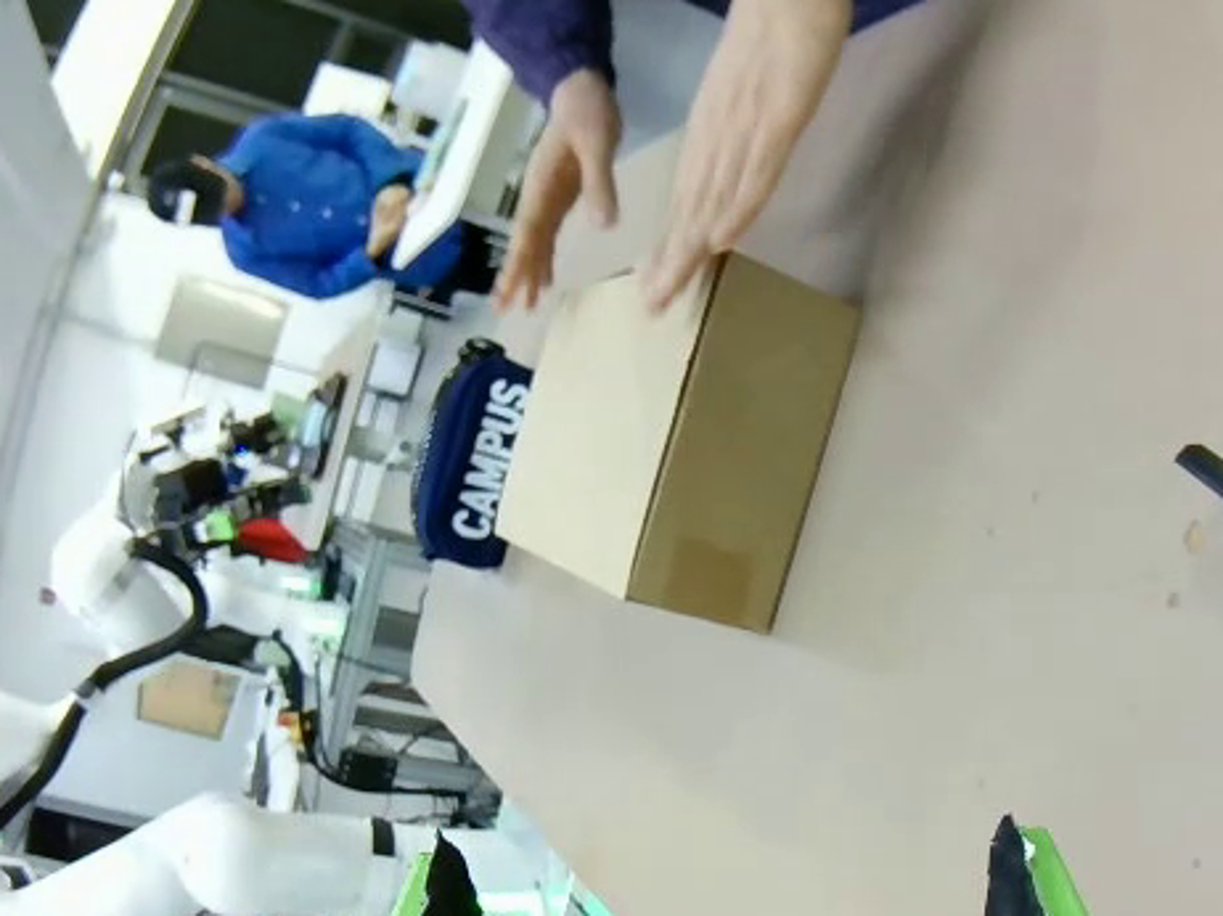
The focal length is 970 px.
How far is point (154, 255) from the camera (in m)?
5.16
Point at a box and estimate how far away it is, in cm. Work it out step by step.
Location: (676, 430)
Endpoints: (627, 596), (724, 258)
Size in pixels = √((724 - 627)² + (596 - 258)²) = 352 px
Real size ≈ 17.6 cm
Distance from the camera = focal length × real size / size in pixels = 970 × 17.6 / 352 = 48.5 cm
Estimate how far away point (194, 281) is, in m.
5.31
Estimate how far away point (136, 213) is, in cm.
505.4
